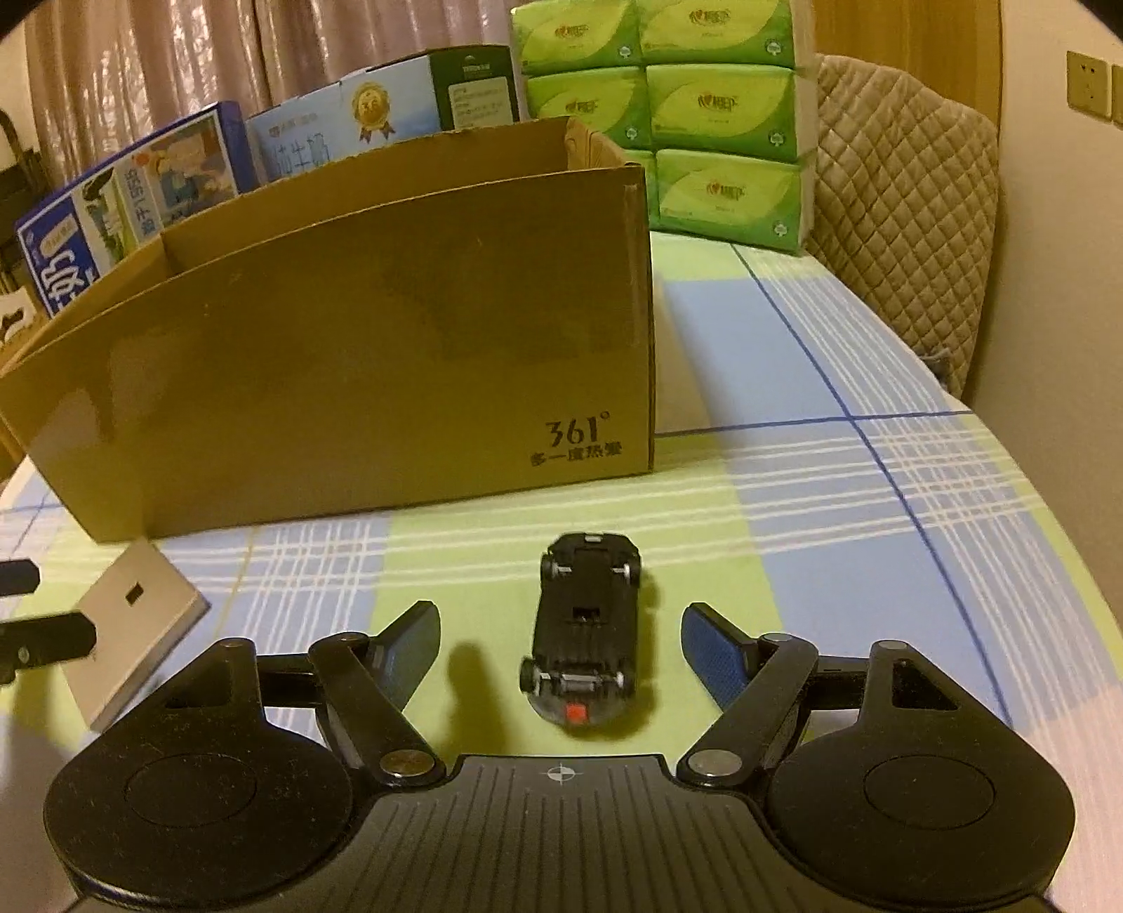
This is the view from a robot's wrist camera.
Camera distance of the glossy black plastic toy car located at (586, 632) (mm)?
150 mm.
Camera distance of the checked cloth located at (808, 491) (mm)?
206 mm.
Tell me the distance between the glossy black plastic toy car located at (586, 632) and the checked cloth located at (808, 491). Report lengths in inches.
4.7 in.
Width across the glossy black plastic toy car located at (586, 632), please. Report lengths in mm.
31 mm.
